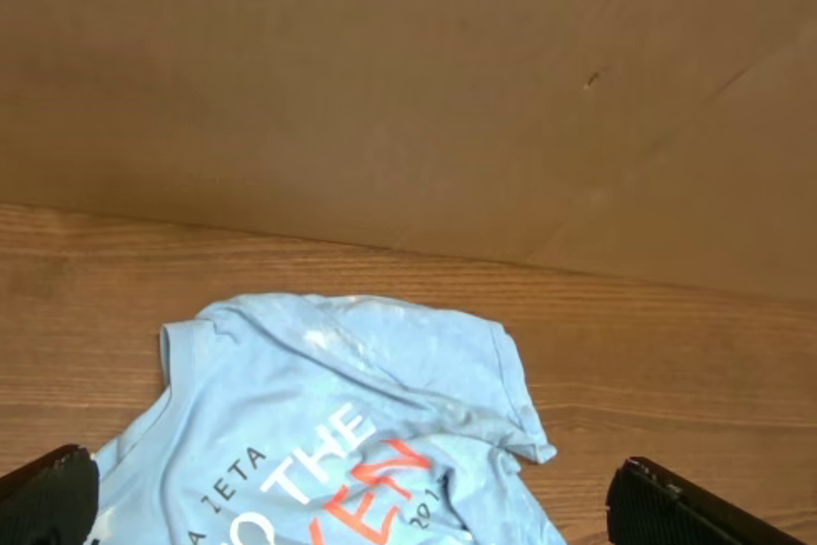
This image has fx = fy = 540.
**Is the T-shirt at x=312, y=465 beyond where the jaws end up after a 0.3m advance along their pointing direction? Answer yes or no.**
No.

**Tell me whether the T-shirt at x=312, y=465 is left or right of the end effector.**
For the T-shirt at x=312, y=465, it's left.

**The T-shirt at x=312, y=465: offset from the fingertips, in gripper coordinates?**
The gripper should go 0.034m left, 0.228m down and 0.234m forward.

